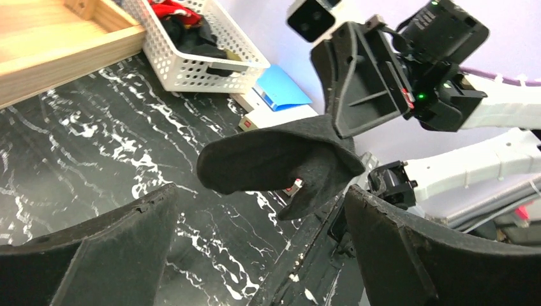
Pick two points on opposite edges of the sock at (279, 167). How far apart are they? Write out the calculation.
True size ≈ 7.7 cm
Opposite edges: (271, 127), (291, 219)
Size in the image = √((291 − 271)² + (219 − 127)²) = 94 px
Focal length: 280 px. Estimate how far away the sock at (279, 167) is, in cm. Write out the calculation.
Depth = focal length × true size ÷ size in the image = 280 × 7.7 ÷ 94 = 22.9 cm
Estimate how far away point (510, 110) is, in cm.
35.2
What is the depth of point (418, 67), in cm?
30.0
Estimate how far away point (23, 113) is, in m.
0.34
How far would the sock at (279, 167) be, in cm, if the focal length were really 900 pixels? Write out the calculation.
Depth = focal length × true size ÷ size in the image = 900 × 7.7 ÷ 94 = 73.7 cm
